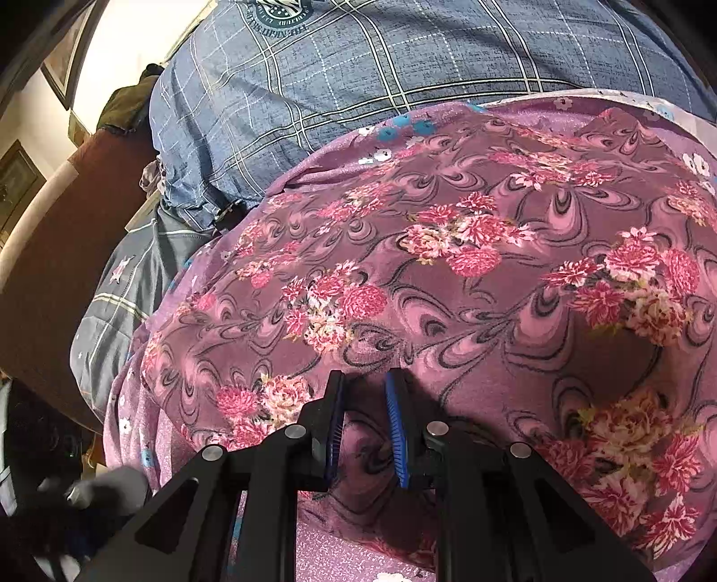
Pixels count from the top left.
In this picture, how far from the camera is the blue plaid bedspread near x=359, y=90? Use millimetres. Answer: 253 millimetres
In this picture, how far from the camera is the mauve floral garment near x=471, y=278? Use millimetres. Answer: 126 millimetres
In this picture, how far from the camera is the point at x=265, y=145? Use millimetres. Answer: 348 millimetres
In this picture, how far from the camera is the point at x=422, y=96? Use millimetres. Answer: 233 millimetres
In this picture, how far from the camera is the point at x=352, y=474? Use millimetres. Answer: 97 millimetres
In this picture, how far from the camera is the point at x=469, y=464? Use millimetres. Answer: 64 millimetres
